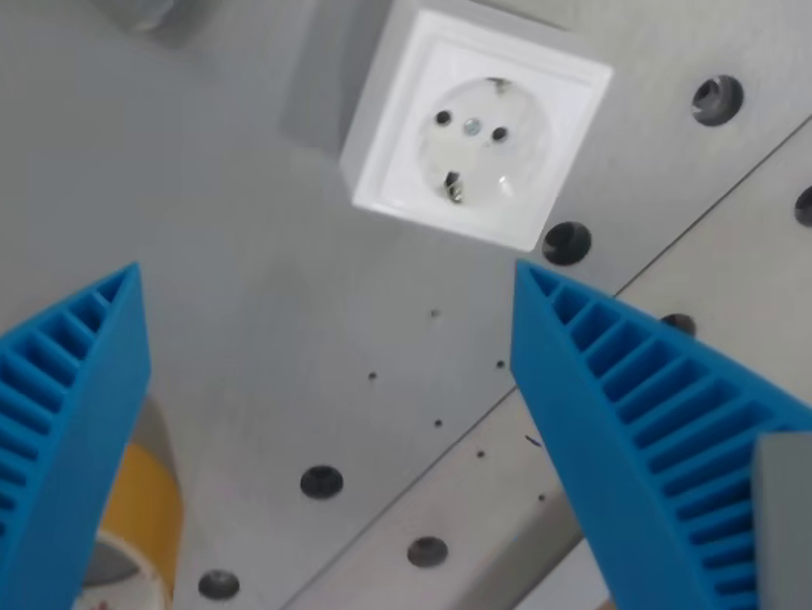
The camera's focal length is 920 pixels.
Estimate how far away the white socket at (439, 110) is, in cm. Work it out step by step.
Physical size ≈ 7.0 cm
Opposite edges: (365, 86), (575, 156)
Apparent size = √((575 − 365)² + (156 − 86)²) = 221 px
Distance from the camera = focal length × physical size ÷ apparent size = 920 × 7.0 ÷ 221 = 29.1 cm
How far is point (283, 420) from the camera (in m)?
0.375
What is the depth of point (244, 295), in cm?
35.0
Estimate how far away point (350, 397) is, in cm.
37.3
